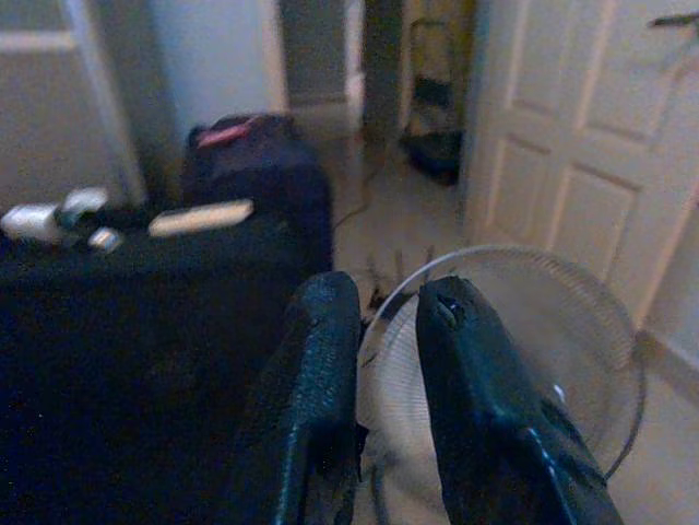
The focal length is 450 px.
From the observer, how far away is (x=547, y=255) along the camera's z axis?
673 mm

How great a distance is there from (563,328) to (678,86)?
0.586 meters

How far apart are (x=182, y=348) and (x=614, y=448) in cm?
65.1

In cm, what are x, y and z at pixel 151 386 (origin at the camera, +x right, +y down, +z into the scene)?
(-24.7, 15.2, 54.3)

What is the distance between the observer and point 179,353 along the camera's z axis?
21.06 inches

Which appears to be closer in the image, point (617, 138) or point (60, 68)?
point (60, 68)

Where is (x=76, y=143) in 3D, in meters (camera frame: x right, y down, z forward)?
(-0.438, -0.187, 0.704)

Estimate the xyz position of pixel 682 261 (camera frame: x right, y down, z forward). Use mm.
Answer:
(748, 0, 1005)

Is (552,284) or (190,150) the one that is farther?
(190,150)

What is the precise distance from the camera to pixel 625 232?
1.033 metres

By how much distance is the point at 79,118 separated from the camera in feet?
2.284

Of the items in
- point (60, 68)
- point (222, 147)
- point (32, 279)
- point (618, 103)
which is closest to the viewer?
point (32, 279)

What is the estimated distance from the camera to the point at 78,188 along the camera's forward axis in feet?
2.379

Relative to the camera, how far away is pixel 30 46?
0.659 meters

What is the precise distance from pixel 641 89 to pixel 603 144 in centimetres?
14.2

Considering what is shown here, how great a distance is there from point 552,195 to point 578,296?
0.627 m

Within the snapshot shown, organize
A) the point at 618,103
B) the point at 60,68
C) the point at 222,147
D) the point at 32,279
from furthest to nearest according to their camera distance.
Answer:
the point at 618,103
the point at 222,147
the point at 60,68
the point at 32,279

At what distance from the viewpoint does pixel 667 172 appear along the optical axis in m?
0.924

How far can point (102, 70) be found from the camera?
67.7cm

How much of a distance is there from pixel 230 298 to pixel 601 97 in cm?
98.4

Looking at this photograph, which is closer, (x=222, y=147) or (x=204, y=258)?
(x=204, y=258)

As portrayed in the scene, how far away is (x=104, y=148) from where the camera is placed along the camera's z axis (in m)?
0.712

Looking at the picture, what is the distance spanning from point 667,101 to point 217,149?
2.951 feet
